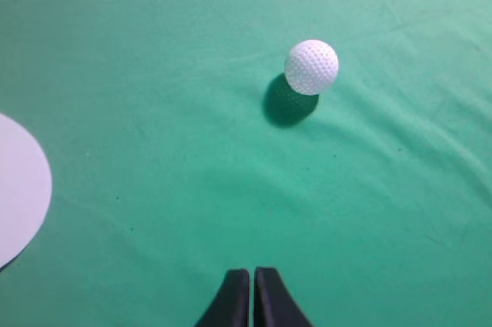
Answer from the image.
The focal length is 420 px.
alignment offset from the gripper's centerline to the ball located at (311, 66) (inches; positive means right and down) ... [1.7, -1.9]
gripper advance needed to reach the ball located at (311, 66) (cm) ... 20.8
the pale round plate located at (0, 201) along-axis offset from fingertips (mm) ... 149
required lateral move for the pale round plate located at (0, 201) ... left
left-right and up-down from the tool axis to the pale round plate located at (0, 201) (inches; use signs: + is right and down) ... [-6.3, 1.2]
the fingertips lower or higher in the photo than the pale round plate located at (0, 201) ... lower
